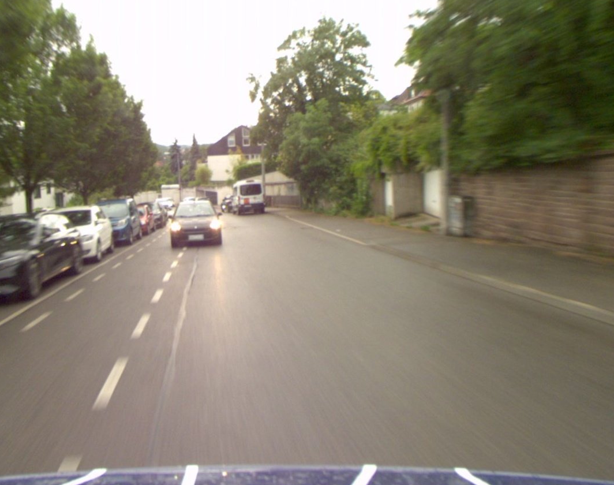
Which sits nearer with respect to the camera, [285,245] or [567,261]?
[567,261]

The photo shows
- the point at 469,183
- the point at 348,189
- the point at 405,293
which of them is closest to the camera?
the point at 405,293

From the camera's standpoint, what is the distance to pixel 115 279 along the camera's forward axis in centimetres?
1092

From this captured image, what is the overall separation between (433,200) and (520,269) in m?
12.3

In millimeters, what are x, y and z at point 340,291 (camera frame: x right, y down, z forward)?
(431, 776, 8964)

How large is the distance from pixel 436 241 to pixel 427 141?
3194 millimetres

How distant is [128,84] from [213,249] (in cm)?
1297

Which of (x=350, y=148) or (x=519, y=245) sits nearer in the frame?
(x=519, y=245)

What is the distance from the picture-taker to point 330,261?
491 inches

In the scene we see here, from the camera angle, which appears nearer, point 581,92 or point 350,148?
point 581,92

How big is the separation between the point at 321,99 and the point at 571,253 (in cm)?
2154

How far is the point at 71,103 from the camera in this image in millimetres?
13726

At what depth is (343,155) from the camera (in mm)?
30689

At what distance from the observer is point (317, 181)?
32.6m

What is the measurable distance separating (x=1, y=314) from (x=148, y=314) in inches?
102

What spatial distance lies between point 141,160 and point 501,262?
2450 centimetres

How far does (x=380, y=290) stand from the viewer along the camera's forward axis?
9.06 metres

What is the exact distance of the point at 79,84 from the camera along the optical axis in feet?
47.5

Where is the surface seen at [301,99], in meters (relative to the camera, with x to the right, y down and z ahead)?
(-0.64, -9.24, 33.91)

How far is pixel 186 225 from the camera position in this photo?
16.4 metres

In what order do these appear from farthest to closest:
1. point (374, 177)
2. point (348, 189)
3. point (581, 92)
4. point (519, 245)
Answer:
point (348, 189)
point (374, 177)
point (519, 245)
point (581, 92)

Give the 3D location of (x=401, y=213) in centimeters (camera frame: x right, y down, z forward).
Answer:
(359, -128, 2325)

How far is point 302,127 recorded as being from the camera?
1239 inches
